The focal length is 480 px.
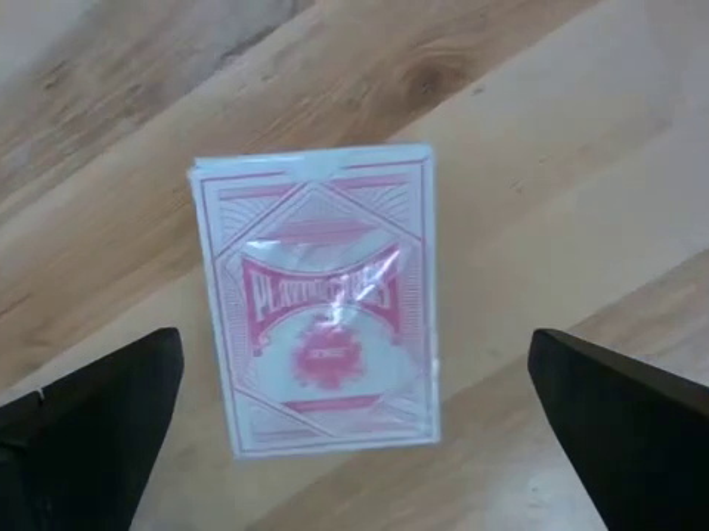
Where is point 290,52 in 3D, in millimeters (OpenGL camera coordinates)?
(-19, 63, -140)

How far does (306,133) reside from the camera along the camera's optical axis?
14.7cm

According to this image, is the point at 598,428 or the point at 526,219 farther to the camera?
the point at 526,219

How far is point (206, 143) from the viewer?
14.4cm

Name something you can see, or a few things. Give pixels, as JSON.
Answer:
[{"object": "card pack", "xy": [322, 295]}]

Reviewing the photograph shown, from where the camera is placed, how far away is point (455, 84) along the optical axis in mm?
148

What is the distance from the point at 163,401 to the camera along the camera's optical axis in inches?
3.64

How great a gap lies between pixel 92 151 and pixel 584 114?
153 millimetres

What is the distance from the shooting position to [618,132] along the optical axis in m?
0.156

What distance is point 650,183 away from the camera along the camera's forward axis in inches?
6.37

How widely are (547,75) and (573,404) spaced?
10.2 cm

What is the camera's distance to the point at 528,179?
6.20 inches

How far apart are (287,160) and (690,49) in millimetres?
127

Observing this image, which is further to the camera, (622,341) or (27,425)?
(622,341)

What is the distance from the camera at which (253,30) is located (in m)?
0.137

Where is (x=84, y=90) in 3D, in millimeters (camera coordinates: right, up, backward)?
(-81, 52, -137)

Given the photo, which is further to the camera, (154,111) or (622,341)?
(622,341)

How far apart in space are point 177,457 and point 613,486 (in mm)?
145
